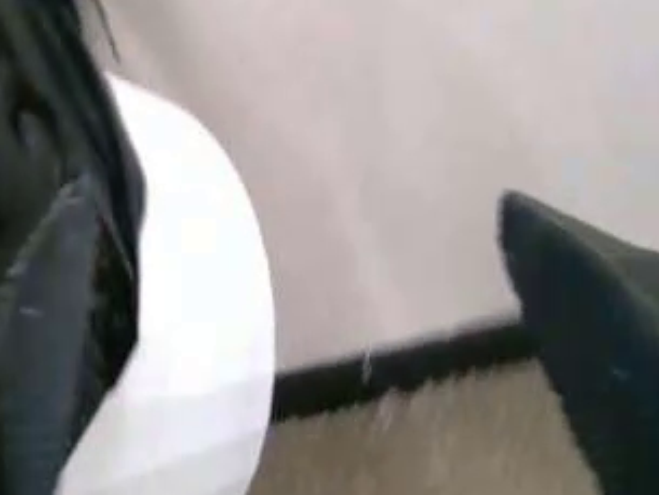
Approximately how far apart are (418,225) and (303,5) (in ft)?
0.62

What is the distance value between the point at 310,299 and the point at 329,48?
205 mm

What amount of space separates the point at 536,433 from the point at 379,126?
288 millimetres

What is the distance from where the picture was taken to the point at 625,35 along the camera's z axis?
0.49 meters

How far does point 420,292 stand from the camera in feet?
2.08

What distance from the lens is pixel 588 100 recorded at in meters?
0.52

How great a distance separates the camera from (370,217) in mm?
569

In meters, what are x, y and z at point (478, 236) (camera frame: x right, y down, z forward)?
(0.115, -0.007, 0.594)

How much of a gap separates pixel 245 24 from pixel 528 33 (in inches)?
7.22

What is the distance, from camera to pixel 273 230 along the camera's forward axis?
0.57 metres

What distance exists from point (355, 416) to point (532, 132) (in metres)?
0.28

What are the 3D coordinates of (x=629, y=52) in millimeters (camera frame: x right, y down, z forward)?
(193, -97, 499)

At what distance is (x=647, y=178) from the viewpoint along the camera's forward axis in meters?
0.57

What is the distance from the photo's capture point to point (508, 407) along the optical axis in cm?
68.9

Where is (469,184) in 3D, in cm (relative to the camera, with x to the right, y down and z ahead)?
(10.2, -3.6, 55.9)

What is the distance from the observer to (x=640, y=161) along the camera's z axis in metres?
0.56

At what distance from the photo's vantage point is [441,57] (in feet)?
1.58
